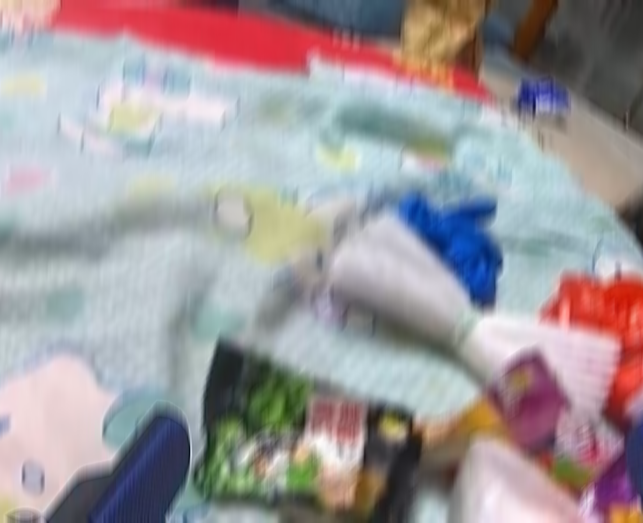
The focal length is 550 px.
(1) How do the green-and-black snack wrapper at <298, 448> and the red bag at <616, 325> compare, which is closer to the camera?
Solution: The green-and-black snack wrapper is closer.
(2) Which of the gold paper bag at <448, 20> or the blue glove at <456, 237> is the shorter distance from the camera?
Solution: The blue glove is nearer.
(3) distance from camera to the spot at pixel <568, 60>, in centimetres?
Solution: Looks like 224.4 centimeters.
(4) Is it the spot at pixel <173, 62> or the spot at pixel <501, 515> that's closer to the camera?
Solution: The spot at pixel <501, 515> is in front.
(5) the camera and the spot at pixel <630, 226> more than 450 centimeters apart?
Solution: no
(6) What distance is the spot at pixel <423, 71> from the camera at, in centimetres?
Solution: Maybe 61.6 centimeters.
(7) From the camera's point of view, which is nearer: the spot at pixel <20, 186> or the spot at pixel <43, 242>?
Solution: Closer: the spot at pixel <43, 242>
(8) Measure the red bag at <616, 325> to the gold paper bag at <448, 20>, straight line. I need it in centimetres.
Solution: roughly 89.1 centimeters
